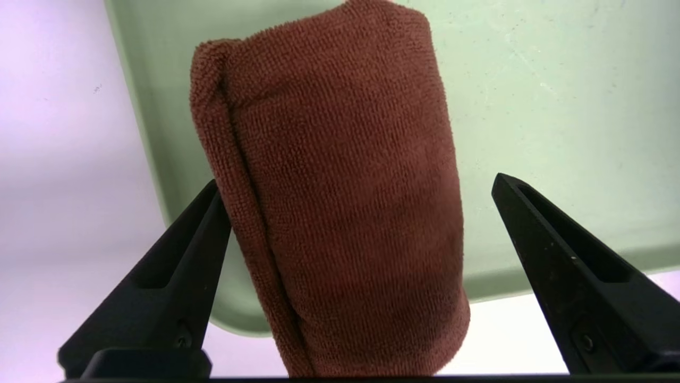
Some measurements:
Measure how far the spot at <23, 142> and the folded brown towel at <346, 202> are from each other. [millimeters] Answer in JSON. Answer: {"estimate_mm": 149}
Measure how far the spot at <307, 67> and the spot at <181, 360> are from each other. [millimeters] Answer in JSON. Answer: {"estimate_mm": 70}
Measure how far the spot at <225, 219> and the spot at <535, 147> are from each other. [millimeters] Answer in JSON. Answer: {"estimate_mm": 140}
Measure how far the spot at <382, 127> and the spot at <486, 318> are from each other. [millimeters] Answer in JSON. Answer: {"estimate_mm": 137}
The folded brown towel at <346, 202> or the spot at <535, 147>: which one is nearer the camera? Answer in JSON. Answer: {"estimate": "folded brown towel at <346, 202>"}
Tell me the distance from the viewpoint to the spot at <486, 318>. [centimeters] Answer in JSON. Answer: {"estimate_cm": 18.0}
